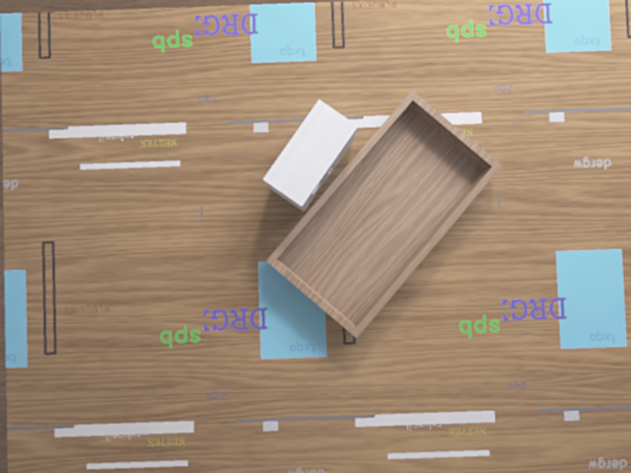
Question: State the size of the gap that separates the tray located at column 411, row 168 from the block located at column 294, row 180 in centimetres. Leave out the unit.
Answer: 0.5

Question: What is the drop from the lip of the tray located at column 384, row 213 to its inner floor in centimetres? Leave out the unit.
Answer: 1.8

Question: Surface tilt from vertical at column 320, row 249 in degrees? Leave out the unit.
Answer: 90

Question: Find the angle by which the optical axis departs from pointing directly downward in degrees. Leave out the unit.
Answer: 1

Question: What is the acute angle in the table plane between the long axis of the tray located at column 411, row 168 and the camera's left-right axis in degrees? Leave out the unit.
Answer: 50

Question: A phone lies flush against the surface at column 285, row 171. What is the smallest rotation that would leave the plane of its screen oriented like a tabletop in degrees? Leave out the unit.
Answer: 0

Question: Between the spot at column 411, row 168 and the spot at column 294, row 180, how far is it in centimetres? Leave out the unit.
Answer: 11.5

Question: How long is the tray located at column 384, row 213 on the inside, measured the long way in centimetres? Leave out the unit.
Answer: 18.1

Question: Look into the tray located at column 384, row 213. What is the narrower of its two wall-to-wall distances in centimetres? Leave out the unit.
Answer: 8.9

